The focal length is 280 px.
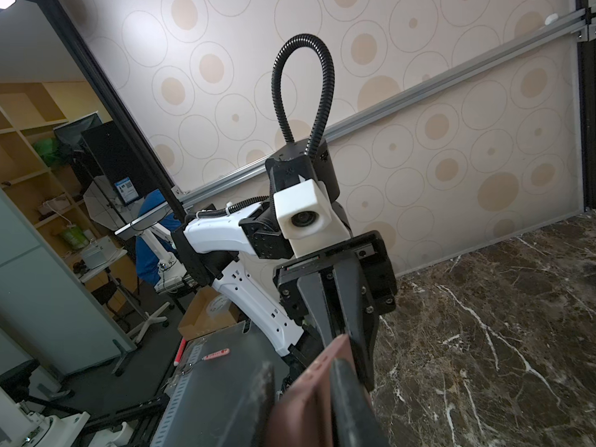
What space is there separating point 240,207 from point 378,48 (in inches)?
18.92

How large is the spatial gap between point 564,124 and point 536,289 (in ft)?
1.295

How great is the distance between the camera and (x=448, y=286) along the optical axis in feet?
2.257

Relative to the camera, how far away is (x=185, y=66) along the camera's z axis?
25.75 inches

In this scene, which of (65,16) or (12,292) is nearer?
(65,16)

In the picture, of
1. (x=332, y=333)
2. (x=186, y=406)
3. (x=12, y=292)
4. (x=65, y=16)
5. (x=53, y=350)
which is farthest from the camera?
(x=53, y=350)

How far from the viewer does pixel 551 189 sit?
729 millimetres

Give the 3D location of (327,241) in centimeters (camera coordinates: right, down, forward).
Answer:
(2.6, 1.4, 24.2)

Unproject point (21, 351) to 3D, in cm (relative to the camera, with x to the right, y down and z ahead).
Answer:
(-227.5, 98.4, 238.5)

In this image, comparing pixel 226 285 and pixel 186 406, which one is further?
pixel 186 406

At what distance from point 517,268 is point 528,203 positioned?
219mm

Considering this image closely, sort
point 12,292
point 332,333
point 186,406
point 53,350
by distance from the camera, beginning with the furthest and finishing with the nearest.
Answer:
point 53,350 → point 12,292 → point 186,406 → point 332,333

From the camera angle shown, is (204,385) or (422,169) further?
(204,385)

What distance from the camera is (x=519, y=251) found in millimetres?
676

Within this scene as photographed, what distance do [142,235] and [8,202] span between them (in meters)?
1.491

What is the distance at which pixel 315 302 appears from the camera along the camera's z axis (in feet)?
0.695

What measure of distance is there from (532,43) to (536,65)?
62 millimetres

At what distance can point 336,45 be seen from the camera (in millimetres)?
620

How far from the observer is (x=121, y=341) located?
2.489 meters

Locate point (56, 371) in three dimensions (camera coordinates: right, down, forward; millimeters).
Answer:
(-2161, 1237, 2597)

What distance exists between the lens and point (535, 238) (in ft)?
2.249

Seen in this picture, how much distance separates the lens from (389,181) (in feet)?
2.441

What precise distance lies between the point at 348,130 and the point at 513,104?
1.308 ft
